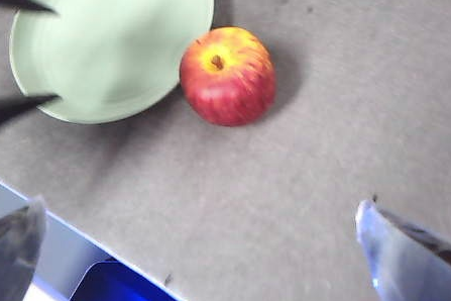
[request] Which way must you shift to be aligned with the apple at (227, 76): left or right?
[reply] Right.
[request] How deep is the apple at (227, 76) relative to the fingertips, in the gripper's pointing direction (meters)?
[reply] 0.192 m.
